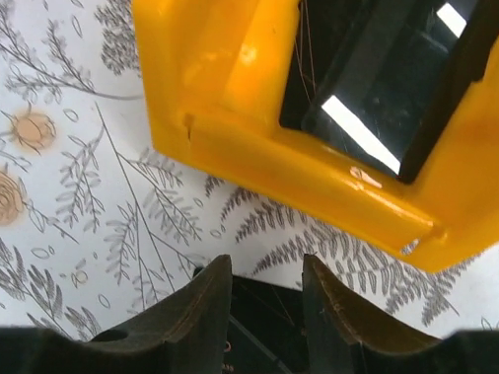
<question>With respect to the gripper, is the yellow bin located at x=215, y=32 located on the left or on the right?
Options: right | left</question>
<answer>left</answer>
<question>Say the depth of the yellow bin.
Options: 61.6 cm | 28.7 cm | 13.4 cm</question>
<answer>13.4 cm</answer>
